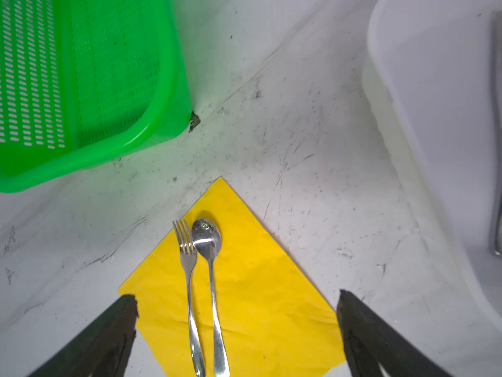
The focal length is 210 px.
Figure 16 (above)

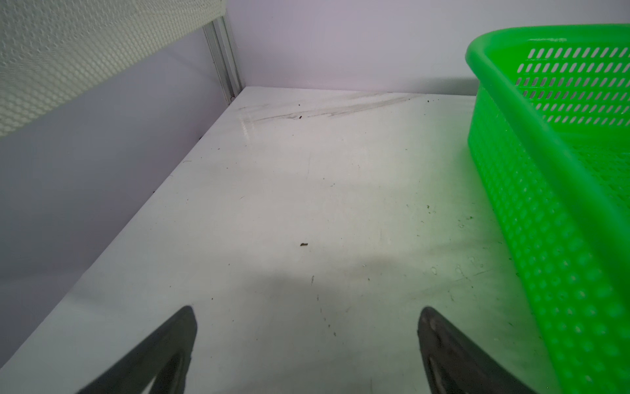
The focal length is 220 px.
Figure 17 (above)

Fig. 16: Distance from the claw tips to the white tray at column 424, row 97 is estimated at 23.1 cm.
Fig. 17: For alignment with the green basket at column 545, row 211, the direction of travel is right.
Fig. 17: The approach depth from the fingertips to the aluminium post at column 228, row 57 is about 39.5 cm.
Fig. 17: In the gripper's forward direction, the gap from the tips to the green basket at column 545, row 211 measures 5.1 cm.
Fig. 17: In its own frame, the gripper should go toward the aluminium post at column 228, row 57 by 13.9 cm left and 11.4 cm up.
